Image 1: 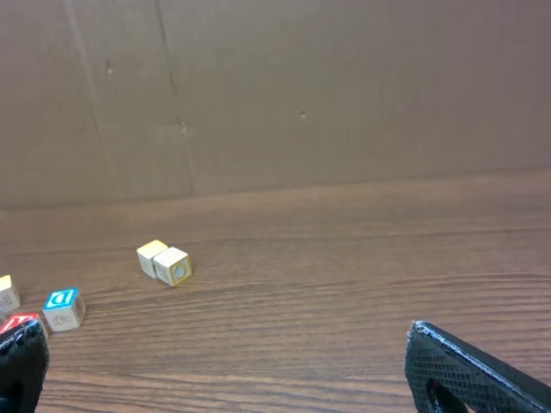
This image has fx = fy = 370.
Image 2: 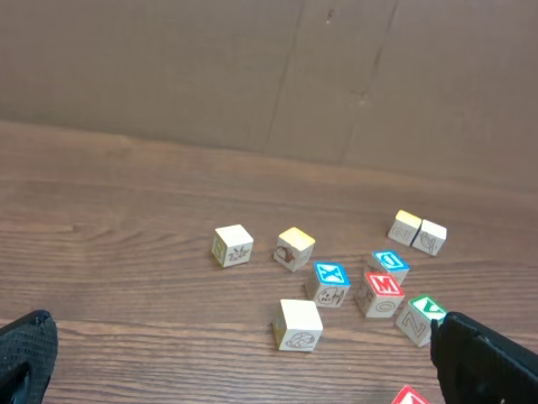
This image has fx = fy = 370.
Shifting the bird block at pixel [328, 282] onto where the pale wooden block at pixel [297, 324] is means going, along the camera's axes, 3.7 centimetres left, 2.3 centimetres down and 5.0 centimetres back.
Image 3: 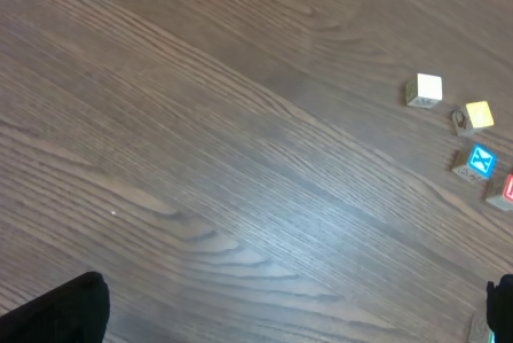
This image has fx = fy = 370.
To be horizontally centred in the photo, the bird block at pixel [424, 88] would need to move left.
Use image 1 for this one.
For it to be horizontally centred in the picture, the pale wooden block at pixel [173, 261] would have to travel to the right.
